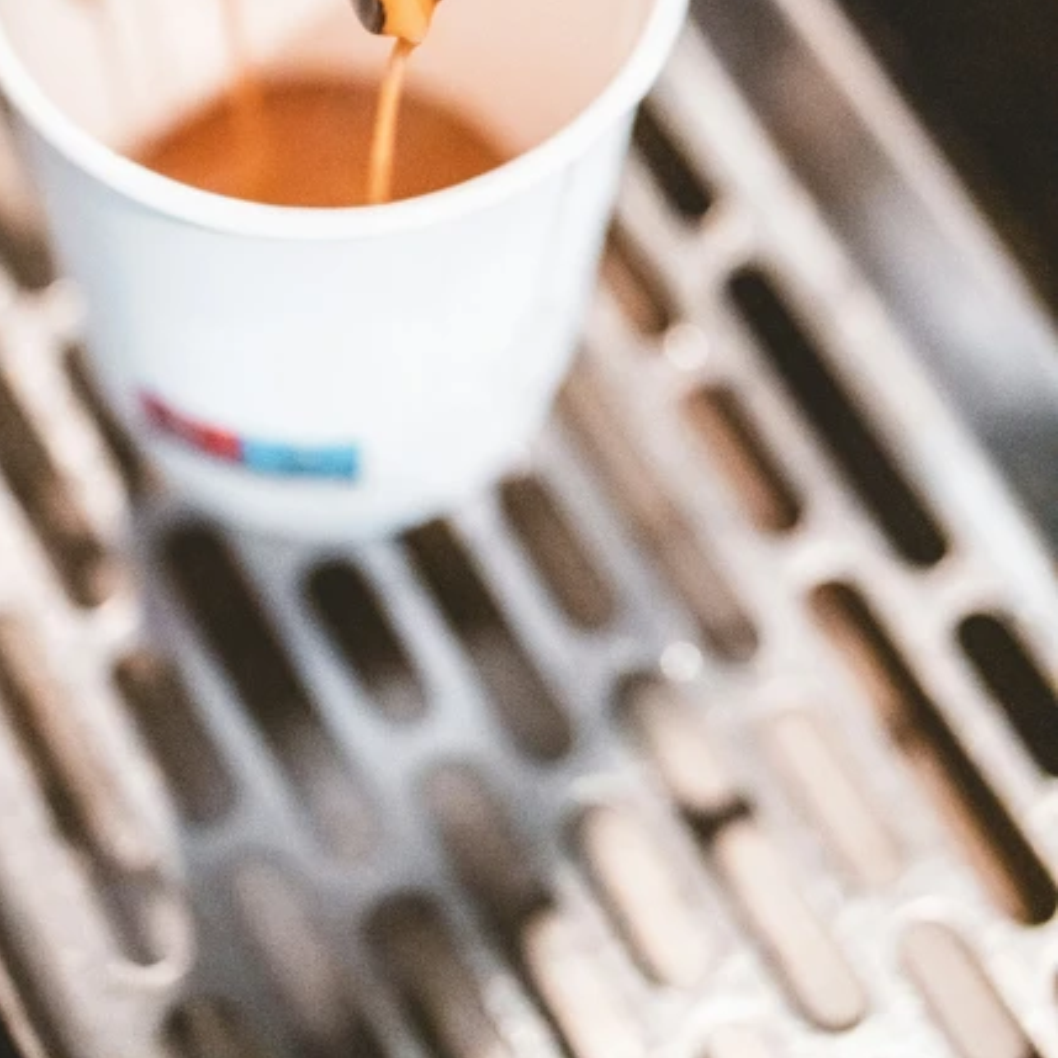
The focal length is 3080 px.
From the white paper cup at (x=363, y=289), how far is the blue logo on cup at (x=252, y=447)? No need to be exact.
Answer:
3cm.
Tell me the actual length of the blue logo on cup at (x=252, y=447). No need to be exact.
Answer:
2cm.
